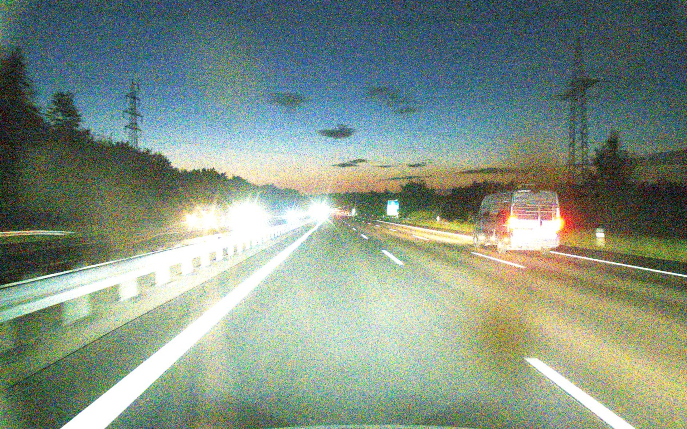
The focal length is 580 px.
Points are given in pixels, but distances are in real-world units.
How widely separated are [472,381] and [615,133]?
6286 cm

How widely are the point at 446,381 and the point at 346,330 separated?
8.06 feet

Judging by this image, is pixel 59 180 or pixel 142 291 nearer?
pixel 142 291

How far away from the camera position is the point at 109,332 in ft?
23.9

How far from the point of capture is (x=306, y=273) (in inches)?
573

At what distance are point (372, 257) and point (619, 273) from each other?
785 cm

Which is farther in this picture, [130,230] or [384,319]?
[130,230]

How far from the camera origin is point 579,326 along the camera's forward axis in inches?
322

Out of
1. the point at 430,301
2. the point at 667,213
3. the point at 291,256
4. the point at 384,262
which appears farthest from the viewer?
the point at 667,213

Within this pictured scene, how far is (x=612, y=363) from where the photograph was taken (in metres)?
6.09

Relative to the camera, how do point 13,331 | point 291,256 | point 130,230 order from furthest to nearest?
point 130,230
point 291,256
point 13,331

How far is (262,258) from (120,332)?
11.9 m

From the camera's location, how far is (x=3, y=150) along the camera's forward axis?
46215mm

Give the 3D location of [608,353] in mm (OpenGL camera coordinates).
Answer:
(2926, -1536, -6510)

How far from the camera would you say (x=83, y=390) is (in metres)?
4.98

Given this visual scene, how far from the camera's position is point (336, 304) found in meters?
9.69

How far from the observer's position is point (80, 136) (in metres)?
62.6

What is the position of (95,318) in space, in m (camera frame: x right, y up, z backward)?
(-3.66, -1.48, -8.33)

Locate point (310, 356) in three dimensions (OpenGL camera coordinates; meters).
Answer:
(-0.42, -1.50, -6.23)

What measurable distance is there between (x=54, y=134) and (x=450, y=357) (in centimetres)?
5860

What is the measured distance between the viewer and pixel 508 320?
8634mm

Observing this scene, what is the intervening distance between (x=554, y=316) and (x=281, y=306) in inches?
172

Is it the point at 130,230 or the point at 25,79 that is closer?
the point at 25,79
